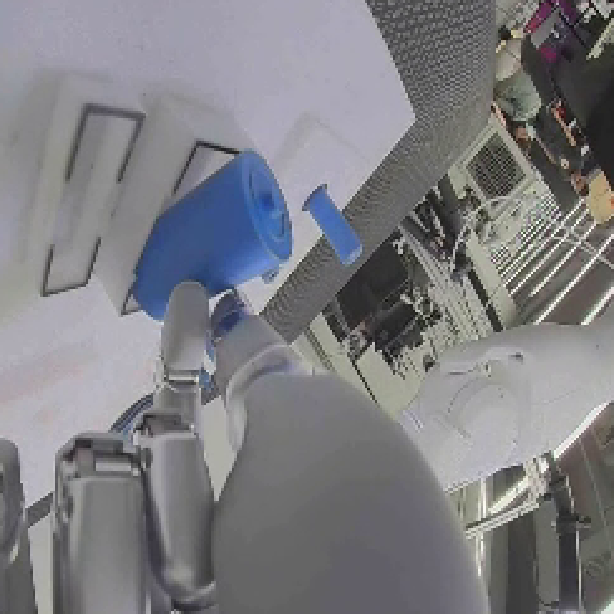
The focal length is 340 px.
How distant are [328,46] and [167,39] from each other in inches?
3.31

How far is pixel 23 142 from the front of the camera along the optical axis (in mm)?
68

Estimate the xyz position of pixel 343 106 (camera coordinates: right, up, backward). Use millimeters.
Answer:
(24, 92, -191)

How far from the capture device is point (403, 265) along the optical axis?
176.1 centimetres

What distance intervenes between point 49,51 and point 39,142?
2.2 centimetres

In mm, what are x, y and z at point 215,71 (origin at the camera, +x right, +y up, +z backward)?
(-28, 68, -110)

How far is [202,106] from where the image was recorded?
11.7cm

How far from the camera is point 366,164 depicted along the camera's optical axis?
26.8 centimetres

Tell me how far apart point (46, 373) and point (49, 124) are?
0.387 feet

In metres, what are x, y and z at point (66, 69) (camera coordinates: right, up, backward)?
(-0.056, 0.053, -0.067)

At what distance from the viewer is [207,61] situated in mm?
104

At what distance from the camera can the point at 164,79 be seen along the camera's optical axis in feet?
0.313

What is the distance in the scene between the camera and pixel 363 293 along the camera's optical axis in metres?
1.837

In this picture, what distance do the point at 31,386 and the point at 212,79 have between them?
0.147 m

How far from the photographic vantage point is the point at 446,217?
29.29 inches

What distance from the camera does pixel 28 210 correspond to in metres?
0.081
